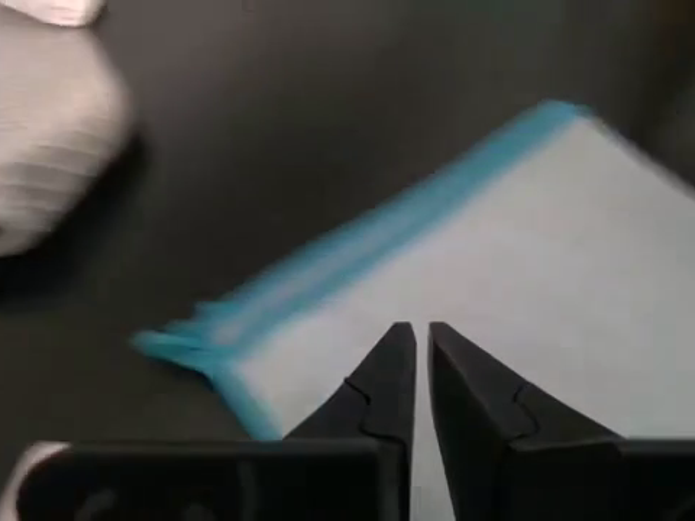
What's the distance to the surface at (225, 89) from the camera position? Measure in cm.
22.3
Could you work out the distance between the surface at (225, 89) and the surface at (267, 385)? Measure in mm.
146
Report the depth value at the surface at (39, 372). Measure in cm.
14.7
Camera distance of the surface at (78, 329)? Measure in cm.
15.5
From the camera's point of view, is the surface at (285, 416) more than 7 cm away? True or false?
true
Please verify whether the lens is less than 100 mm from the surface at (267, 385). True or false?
false
